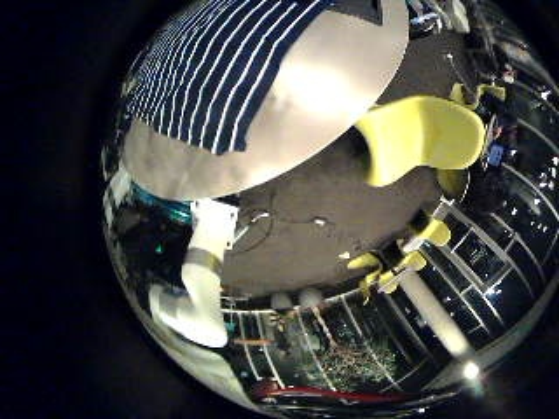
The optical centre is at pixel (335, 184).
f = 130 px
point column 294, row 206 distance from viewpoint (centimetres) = 120.0
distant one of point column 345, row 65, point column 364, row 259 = point column 364, row 259
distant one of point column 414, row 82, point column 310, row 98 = point column 414, row 82
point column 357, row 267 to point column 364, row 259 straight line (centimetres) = 38.3
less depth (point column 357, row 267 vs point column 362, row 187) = point column 362, row 187
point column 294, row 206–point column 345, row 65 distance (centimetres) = 117.3
